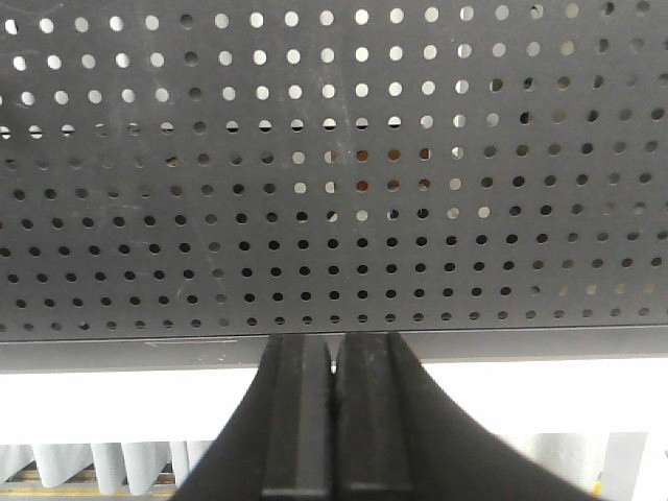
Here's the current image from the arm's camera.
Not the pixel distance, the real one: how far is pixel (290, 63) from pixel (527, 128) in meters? About 0.119 m.
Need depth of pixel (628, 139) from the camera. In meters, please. About 0.257 m.
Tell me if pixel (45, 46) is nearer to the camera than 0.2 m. No.
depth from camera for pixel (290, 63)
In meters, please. About 0.244 m.
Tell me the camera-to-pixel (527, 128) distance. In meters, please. About 0.254 m.
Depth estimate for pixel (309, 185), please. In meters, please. About 0.266 m.
